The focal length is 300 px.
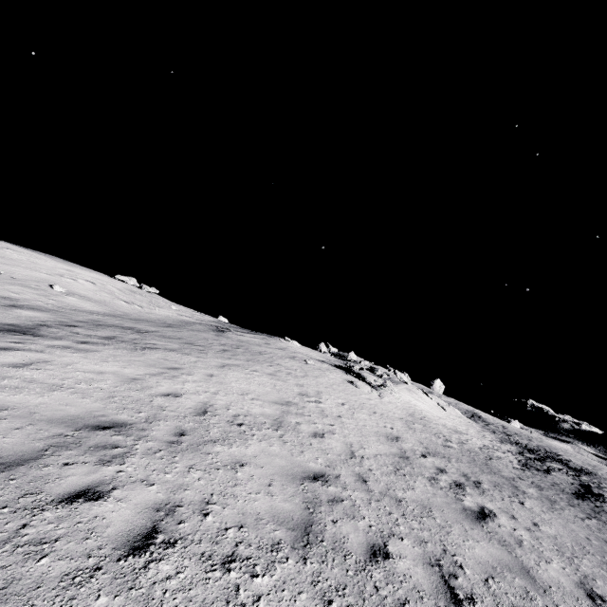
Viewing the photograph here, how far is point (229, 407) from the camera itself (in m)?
8.41

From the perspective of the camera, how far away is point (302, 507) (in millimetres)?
5066

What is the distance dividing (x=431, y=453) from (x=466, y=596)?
6.99 m

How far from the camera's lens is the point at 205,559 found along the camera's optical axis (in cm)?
347

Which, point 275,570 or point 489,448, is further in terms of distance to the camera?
point 489,448

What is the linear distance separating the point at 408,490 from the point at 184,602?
5.67 metres

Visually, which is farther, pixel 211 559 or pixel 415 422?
pixel 415 422

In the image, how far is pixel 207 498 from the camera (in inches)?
177

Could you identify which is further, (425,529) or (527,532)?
(527,532)

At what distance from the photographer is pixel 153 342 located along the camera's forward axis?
12172 mm

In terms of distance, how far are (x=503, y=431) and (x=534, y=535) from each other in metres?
24.7

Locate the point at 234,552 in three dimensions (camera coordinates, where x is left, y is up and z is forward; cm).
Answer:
(84, -304, 371)

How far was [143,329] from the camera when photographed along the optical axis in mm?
14000

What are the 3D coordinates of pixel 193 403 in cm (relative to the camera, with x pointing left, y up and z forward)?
(287, -260, 787)

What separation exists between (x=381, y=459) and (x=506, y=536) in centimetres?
305

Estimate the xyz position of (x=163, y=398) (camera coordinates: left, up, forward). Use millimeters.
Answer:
(3498, -2384, 7590)

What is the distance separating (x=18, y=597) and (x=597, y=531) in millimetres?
12517

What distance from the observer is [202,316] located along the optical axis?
25531 millimetres

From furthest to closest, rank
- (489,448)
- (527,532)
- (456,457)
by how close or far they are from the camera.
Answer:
1. (489,448)
2. (456,457)
3. (527,532)

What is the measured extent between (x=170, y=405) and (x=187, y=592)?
483cm

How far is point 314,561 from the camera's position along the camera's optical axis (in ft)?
13.1

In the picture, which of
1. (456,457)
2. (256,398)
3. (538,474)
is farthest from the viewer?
(538,474)

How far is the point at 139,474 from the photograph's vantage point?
15.0 feet
